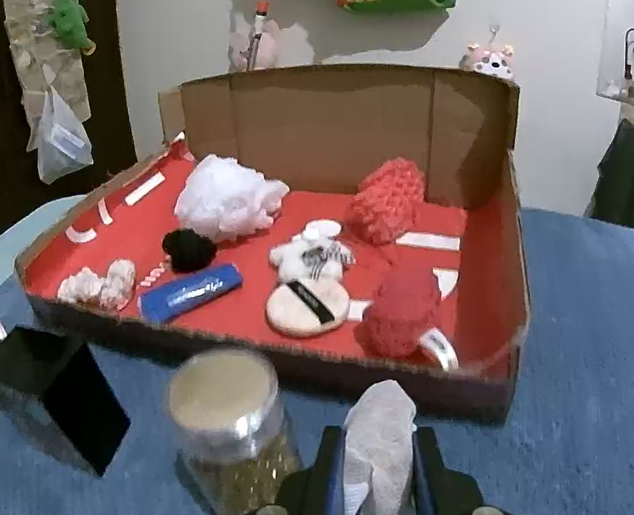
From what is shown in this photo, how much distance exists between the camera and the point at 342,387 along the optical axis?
0.199 metres

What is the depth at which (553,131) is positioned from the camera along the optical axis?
3.537ft

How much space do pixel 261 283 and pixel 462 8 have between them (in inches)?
44.56

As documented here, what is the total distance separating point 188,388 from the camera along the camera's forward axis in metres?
0.126

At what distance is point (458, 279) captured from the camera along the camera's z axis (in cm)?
28.8

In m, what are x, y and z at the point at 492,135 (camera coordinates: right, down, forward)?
(0.155, -0.118, 0.342)

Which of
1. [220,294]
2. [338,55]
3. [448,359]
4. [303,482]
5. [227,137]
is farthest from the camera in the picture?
[338,55]

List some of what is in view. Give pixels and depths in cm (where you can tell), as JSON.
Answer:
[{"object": "powder puff", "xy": [306, 306], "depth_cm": 25.4}, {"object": "black pompom", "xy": [189, 249], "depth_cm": 31.2}, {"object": "blue packet", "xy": [192, 290], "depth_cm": 27.6}, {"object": "dark square tin", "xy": [61, 400], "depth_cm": 15.6}, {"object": "crumpled white tissue", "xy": [383, 461], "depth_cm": 10.1}, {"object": "glass jar", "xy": [232, 434]}]

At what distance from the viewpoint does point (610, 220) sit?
97.7cm

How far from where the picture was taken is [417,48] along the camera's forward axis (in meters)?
1.118

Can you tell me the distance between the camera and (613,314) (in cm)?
24.4

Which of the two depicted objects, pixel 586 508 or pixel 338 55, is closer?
pixel 586 508

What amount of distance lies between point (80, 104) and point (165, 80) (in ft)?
1.143

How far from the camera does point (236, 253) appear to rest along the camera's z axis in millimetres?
340

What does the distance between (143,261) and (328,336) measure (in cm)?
20.1

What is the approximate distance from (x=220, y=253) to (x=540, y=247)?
28.0cm

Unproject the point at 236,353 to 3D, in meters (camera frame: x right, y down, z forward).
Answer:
(-0.029, 0.032, 0.139)

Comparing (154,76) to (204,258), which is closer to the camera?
(204,258)
